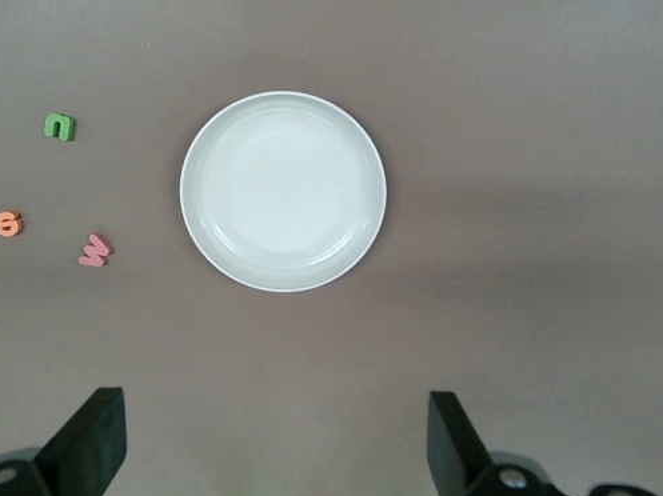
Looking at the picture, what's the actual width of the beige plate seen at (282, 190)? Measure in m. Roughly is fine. 0.20 meters
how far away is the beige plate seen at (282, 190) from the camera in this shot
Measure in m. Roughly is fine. 0.52 meters
